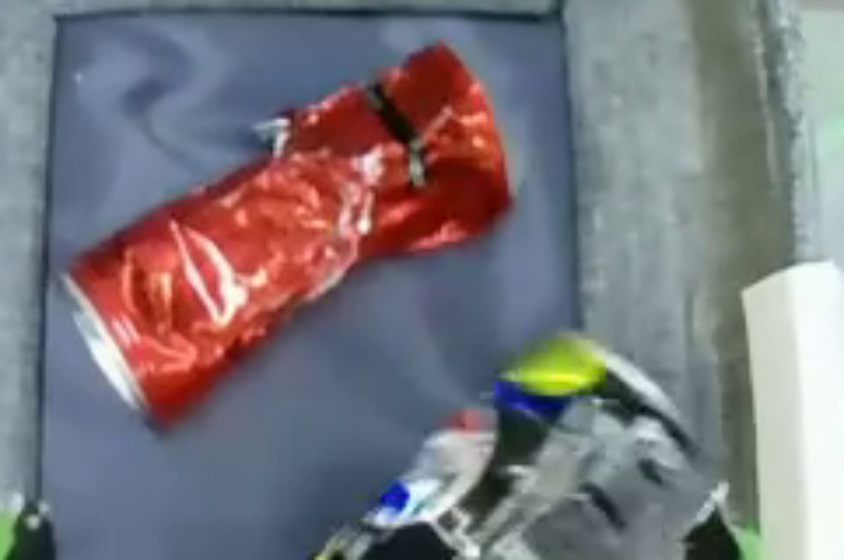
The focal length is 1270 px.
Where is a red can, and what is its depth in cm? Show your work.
Pixel: (292, 232)
Edges: (92, 351), (492, 106)
Apparent span = sqrt((492 - 92)^2 + (351 - 106)^2) = 469 px
Actual span: about 12.3 cm
Depth = focal length * actual span / apparent span = 1270 * 12.3 / 469 = 33.3 cm
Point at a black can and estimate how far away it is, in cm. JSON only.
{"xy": [499, 526], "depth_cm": 31.3}
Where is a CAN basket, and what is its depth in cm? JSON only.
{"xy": [688, 36], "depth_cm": 34.9}
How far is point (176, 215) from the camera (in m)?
0.333
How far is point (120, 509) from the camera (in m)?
0.354
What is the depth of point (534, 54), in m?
0.382
